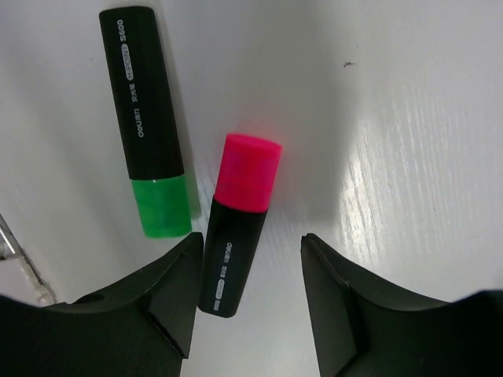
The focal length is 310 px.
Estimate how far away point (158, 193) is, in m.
0.146
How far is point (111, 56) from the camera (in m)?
0.129
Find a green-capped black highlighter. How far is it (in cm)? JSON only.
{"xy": [134, 49], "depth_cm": 12.7}
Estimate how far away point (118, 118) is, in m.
0.140
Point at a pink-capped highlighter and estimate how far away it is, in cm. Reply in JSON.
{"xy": [250, 159], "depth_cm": 13.6}
